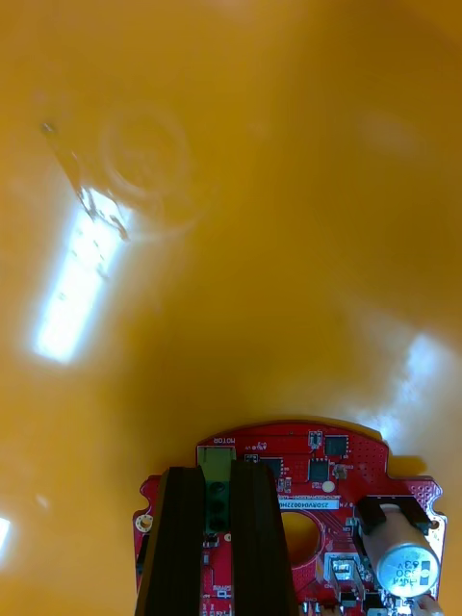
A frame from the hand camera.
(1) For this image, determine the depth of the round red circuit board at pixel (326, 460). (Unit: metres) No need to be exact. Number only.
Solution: 0.11
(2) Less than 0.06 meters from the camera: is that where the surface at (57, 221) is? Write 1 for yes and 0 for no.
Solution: 0
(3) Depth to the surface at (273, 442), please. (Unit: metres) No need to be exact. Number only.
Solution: 0.11
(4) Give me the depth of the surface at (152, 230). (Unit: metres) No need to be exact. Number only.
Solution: 0.09
